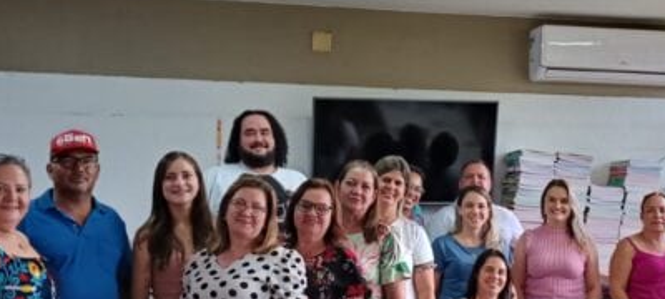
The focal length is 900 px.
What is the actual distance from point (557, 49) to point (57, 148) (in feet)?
14.2

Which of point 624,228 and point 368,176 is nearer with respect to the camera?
point 368,176

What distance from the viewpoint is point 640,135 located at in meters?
6.93

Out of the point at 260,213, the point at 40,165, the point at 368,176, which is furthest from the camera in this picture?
the point at 40,165

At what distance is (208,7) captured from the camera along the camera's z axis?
664 cm

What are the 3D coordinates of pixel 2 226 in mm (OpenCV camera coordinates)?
(-1002, 241, 2885)

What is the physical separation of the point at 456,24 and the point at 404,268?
3.45m

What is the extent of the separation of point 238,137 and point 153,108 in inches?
100

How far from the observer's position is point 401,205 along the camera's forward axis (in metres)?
4.28

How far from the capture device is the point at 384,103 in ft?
21.7

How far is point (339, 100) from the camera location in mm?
6566

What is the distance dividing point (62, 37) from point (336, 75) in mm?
1902

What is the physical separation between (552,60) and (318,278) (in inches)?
149

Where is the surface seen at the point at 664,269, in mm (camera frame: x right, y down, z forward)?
(1818, 658, 4724)

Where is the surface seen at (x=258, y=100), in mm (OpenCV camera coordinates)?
(-518, -348, 6590)

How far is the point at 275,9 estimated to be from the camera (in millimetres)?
6682

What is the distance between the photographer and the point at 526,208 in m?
6.48

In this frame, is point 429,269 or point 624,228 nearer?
point 429,269

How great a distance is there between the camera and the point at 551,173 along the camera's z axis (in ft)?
21.8

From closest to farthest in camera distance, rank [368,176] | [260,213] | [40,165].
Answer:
1. [260,213]
2. [368,176]
3. [40,165]

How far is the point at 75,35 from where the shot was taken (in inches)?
257

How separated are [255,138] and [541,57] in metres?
3.23
